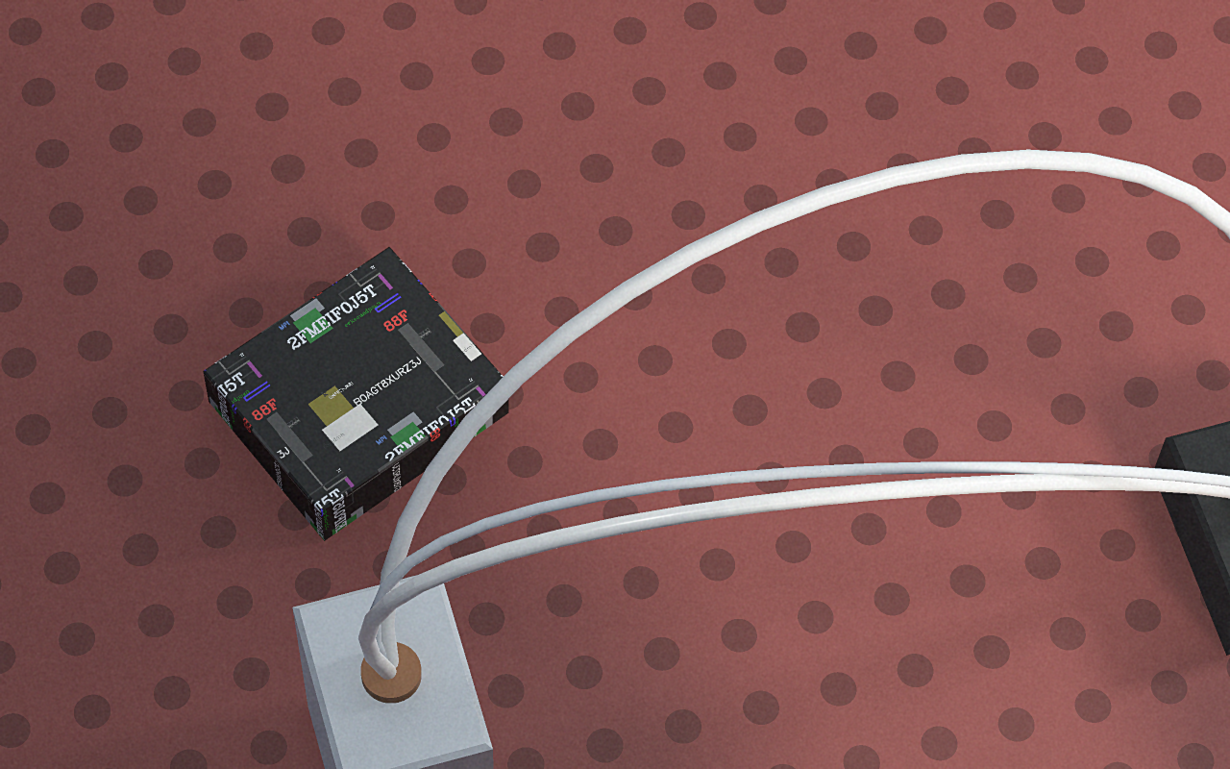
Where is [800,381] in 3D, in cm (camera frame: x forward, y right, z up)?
(133.0, 7.2, 0.1)

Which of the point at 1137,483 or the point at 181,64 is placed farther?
the point at 181,64

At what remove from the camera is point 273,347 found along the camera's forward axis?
1.301m

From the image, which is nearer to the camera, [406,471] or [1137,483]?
[1137,483]

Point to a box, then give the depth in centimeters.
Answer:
(353, 391), 129.3 centimeters

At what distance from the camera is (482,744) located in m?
1.157

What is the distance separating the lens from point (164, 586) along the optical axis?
128.4 centimetres

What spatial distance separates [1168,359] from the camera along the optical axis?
1.337 m

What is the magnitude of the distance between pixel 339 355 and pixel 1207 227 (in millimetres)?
350

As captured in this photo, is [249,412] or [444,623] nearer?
[444,623]

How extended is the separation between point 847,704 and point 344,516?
0.658 feet

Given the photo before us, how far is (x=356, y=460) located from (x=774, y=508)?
0.247 m

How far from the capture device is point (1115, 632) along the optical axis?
1284 mm

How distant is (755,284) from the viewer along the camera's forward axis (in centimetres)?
134.9

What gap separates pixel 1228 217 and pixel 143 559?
0.424 metres

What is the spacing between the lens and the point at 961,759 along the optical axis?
125.9 centimetres

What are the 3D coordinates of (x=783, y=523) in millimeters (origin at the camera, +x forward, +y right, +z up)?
(1302, 64, -53)

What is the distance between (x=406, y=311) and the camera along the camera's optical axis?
1.309 metres
